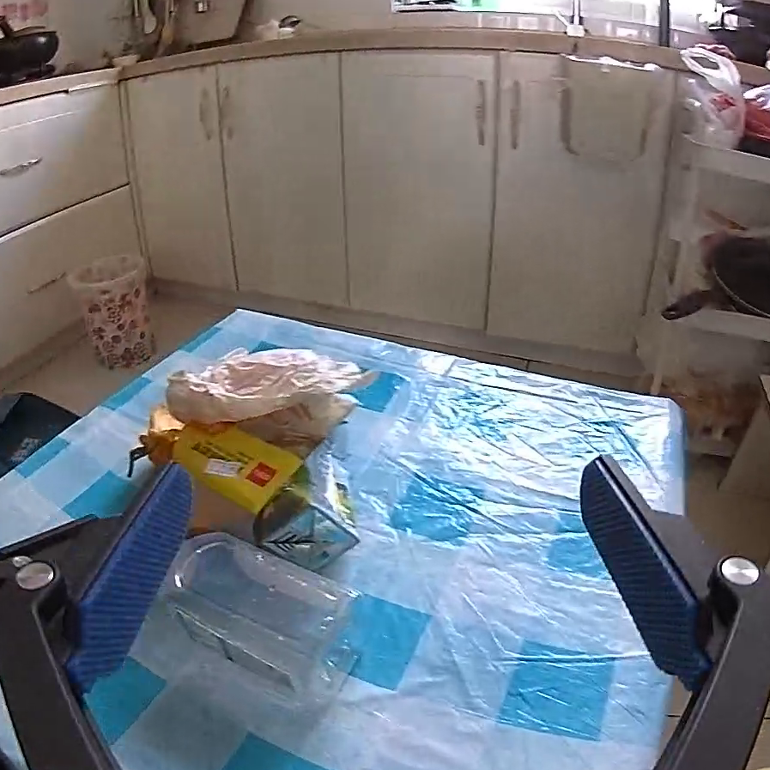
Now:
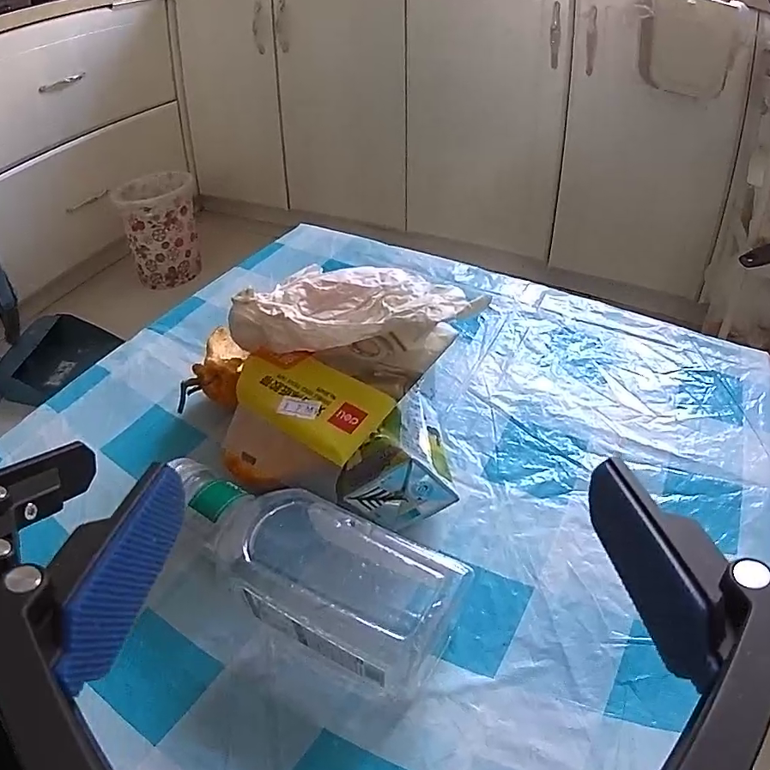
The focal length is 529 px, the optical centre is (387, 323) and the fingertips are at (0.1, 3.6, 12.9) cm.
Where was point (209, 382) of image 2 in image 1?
[152, 449]
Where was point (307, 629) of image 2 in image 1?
[228, 643]
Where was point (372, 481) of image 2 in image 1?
[283, 526]
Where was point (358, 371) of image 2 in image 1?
[271, 436]
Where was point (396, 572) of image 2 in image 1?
[308, 602]
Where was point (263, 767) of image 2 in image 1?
[199, 765]
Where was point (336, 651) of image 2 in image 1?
[259, 666]
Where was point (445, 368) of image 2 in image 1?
[356, 433]
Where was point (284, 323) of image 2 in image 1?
[210, 398]
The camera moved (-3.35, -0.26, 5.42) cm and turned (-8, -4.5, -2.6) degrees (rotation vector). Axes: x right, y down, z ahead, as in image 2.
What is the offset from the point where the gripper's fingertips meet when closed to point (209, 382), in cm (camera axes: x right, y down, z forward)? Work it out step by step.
In image 1: (152, 449)
Lens distortion: too large to triangulate
Depth by eye ≈ 31.0 cm
Right of the camera ≈ -11.0 cm
Down from the camera ≈ 3.6 cm
From the fingertips = (right, down, depth) - fingertips = (-11.0, 3.6, 31.0) - (0.1, 3.6, 12.9) = (-11.1, 0.0, 18.1) cm
Would closing now pinch that exact spot? no
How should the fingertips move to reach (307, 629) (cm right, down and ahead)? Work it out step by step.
In image 1: (228, 643)
Lens distortion: too large to triangulate
Depth by eye ≈ 18.1 cm
Right of the camera ≈ -3.1 cm
Down from the camera ≈ 12.0 cm
From the fingertips = (right, down, depth) - fingertips = (-3.1, 12.0, 18.1) - (0.1, 3.6, 12.9) = (-3.2, 8.4, 5.2) cm
Would closing now pinch that exact spot? no
